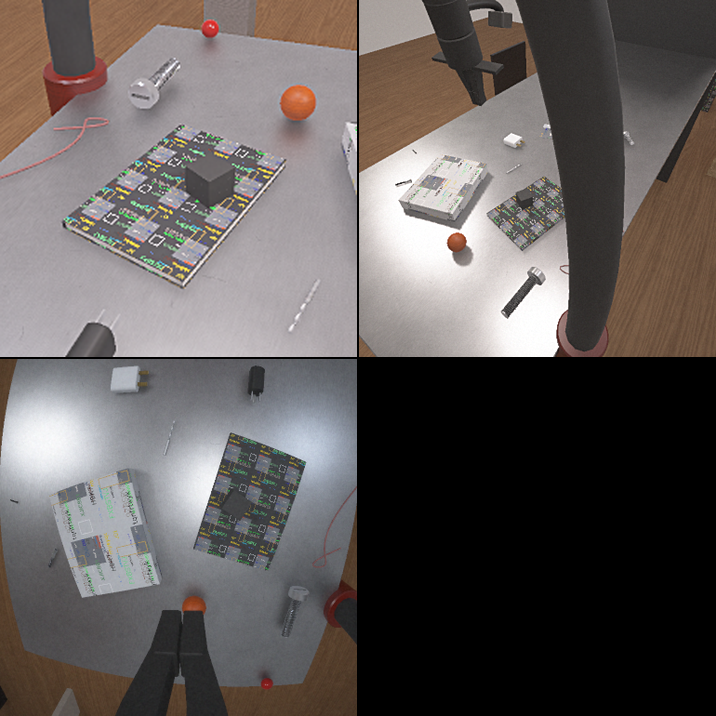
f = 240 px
Operator: Looking at this photo, what's the depth of the box at (106,535)? Round it.
Robot: The box at (106,535) is at a depth of 15 inches.
Operator: What depth does the camera see the bolt at (296,598) at? Round it.
Robot: The bolt at (296,598) appears at a camera distance of 15 inches.
Operator: distance from camera to the book at (268,512)? Round it.
Robot: The depth of the book at (268,512) is 15 inches.
Operator: Is the ball at (193,603) at a shallower depth than the spot at (72,709)?
Robot: Yep
Operator: Is the block at (235,504) out past 20 inches from the camera?
Robot: Nope
Operator: I'd like to know which is nearer the camera: the spot at (84,671) or the charger at (255,382).
Robot: In this photo, of the spot at (84,671) and the charger at (255,382), the one closer to the camera is the charger at (255,382).
Operator: how far the spot at (236,664) from the ball at (193,603)
Round it.
Robot: Between the spot at (236,664) and the ball at (193,603), the distance is 8 inches.
Operator: How far are the charger at (255,382) and the block at (235,504) from each other? Round it.
Robot: The Euclidean distance from the charger at (255,382) to the block at (235,504) measures 8 inches.
